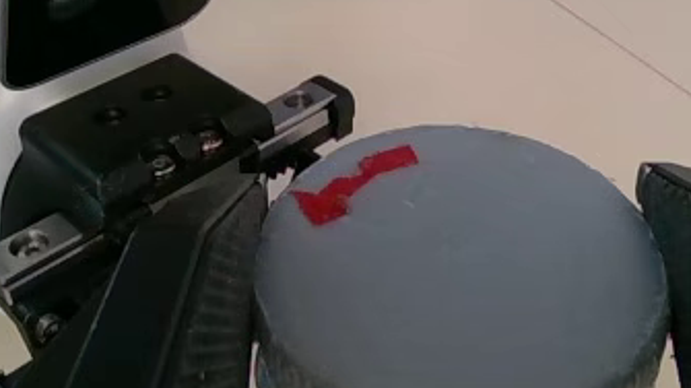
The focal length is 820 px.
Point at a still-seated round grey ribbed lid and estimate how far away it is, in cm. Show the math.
Position in the image: (454, 292)
Edge pixels: (258, 303), (665, 303)
Size in pixels = 665 - 258 = 407 px
Real size ~ 4.5 cm
Depth = focal length * real size / size in pixels = 820 * 4.5 / 407 = 9.1 cm
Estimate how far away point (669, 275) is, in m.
0.095
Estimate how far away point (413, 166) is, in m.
0.105
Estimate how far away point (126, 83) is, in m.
0.161
